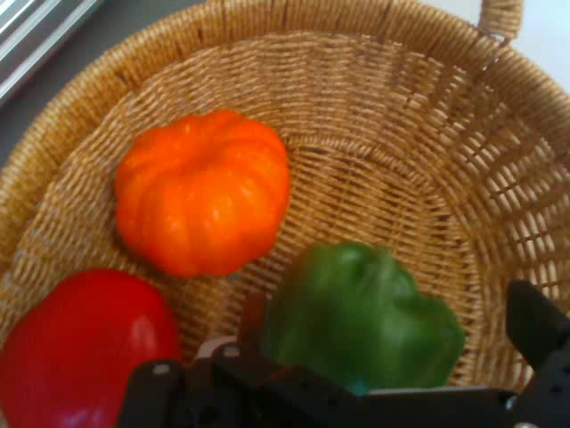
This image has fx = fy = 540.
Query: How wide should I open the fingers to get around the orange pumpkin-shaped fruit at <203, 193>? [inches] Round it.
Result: The orange pumpkin-shaped fruit at <203, 193>: about 3 in.
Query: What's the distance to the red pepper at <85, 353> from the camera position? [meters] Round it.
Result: Looks like 0.20 m.
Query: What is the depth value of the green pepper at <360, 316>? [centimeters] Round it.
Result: I'd estimate 19 cm.
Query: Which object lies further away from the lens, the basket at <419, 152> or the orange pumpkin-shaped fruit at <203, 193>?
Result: The basket is deeper.
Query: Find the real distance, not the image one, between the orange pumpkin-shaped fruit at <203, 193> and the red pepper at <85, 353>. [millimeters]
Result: ~74 mm
